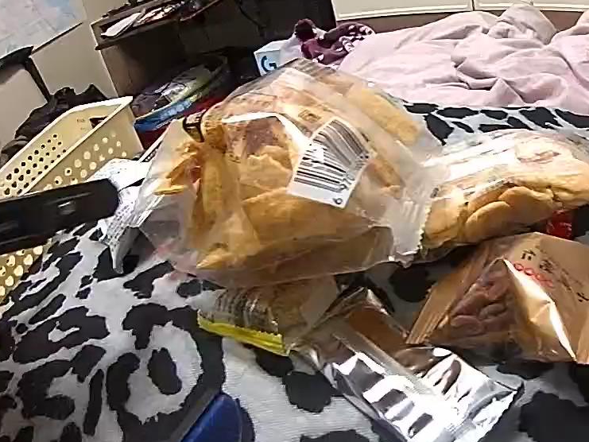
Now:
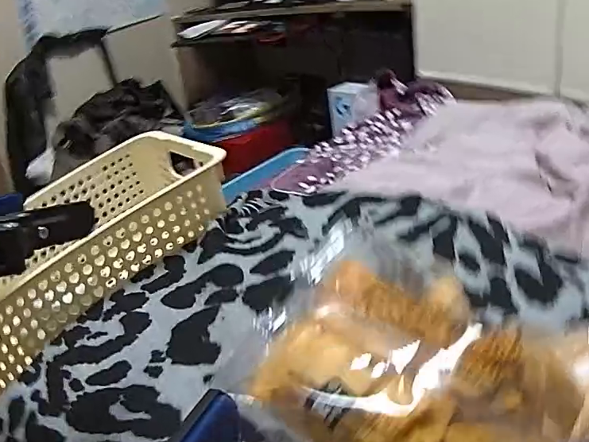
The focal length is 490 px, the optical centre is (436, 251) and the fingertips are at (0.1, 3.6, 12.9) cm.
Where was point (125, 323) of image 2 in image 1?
[60, 266]
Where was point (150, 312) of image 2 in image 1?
[80, 250]
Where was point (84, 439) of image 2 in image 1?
[28, 368]
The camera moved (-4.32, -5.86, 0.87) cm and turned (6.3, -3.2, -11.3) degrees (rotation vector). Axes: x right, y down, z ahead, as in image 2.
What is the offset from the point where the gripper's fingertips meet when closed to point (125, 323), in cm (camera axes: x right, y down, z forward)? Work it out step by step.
Same point in image 1: (60, 266)
Lens distortion: too large to triangulate
Depth by eye ≈ 27.9 cm
Right of the camera ≈ -20.9 cm
Down from the camera ≈ 4.9 cm
From the fingertips = (right, down, depth) − fingertips = (-20.9, 4.9, 27.9) − (0.1, 3.6, 12.9) = (-21.0, 1.3, 15.0) cm
Between the fingers? no
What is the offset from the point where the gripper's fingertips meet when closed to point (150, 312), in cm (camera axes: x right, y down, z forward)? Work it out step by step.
Same point in image 1: (80, 250)
Lens distortion: too large to triangulate
Depth by eye ≈ 28.8 cm
Right of the camera ≈ -19.3 cm
Down from the camera ≈ 4.1 cm
From the fingertips = (right, down, depth) − fingertips = (-19.3, 4.1, 28.8) − (0.1, 3.6, 12.9) = (-19.4, 0.5, 15.9) cm
Between the fingers? no
